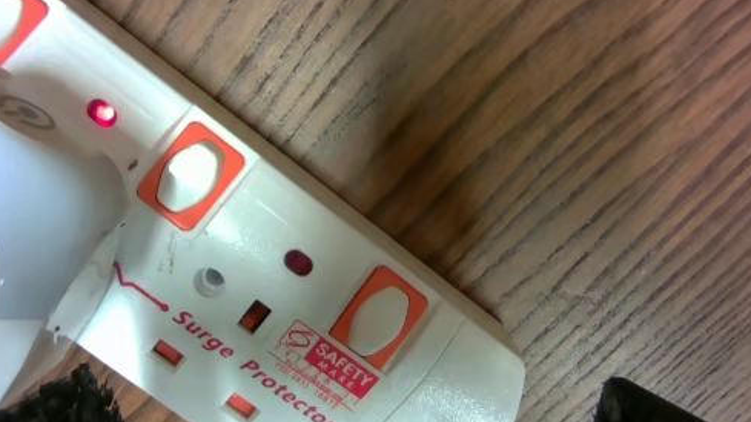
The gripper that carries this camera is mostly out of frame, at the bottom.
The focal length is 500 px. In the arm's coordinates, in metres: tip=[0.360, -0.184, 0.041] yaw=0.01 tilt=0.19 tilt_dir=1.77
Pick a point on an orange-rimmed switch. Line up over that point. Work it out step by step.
Orange-rimmed switch: at (380, 318)
Where the gripper would land: (360, 342)
Error right in the image ≈ 0.005 m
Error up in the image ≈ 0.006 m
Image right, in the arm's axes = (cos(yaw), sin(yaw)) = (cos(0.01), sin(0.01)) = (1.000, 0.010)
Image up, in the arm's axes = (-sin(yaw), cos(yaw)) = (-0.010, 1.000)
Move = error right · image right + error up · image up = 0.005 · (1.000, 0.010) + 0.006 · (-0.010, 1.000) = (0.005, 0.006) m
New position = tip + move = (0.360, -0.184) + (0.005, 0.006) = (0.365, -0.178) m
Length of the move = √(0.005² + 0.006²) = 0.008 m
Lined up to begin with (within 0.02 m)? 0.008 < 0.02, so yes
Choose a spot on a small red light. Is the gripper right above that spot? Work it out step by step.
Small red light: at (103, 114)
Where the gripper would land: (360, 342)
Error right in the image ≈ -0.056 m
Error up in the image ≈ 0.054 m
Image right, in the arm's axes = (cos(yaw), sin(yaw)) = (cos(0.01), sin(0.01)) = (1.000, 0.010)
Image up, in the arm's axes = (-sin(yaw), cos(yaw)) = (-0.010, 1.000)
Move = error right · image right + error up · image up = -0.056 · (1.000, 0.010) + 0.054 · (-0.010, 1.000) = (-0.057, 0.053) m
New position = tip + move = (0.360, -0.184) + (-0.057, 0.053) = (0.303, -0.131) m
Length of the move = √((-0.057)² + 0.053²) = 0.078 m
Lined up (within 0.02 m)? 0.078 ≥ 0.02, so no
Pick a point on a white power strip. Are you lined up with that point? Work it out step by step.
White power strip: at (277, 321)
Where the gripper would land: (360, 342)
Error right in the image ≈ -0.019 m
Error up in the image ≈ 0.005 m
Image right, in the arm's axes = (cos(yaw), sin(yaw)) = (cos(0.01), sin(0.01)) = (1.000, 0.010)
Image up, in the arm's axes = (-sin(yaw), cos(yaw)) = (-0.010, 1.000)
Move = error right · image right + error up · image up = -0.019 · (1.000, 0.010) + 0.005 · (-0.010, 1.000) = (-0.019, 0.005) m
New position = tip + move = (0.360, -0.184) + (-0.019, 0.005) = (0.341, -0.179) m
Length of the move = √((-0.019)² + 0.005²) = 0.01965 m
Lined up (within 0.02 m)? 0.01965 < 0.02, so yes
